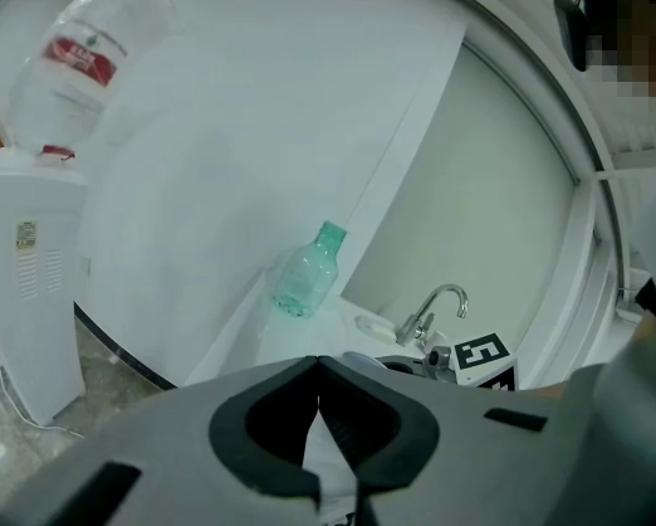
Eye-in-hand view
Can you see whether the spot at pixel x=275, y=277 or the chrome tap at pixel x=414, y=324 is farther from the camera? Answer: the chrome tap at pixel x=414, y=324
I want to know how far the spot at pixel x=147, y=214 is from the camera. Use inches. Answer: about 19.8 in
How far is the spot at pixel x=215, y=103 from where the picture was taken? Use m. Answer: about 0.470 m
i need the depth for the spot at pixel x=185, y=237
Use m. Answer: about 0.534 m
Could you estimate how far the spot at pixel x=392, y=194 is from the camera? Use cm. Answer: about 57.9 cm
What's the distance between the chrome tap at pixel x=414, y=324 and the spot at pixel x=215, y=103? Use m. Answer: about 1.005 m
